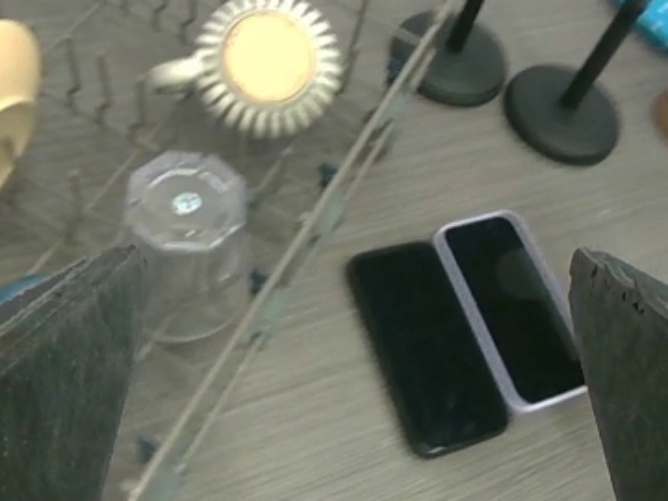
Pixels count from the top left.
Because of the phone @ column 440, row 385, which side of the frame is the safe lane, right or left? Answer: Left
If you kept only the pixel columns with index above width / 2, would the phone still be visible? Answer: Yes
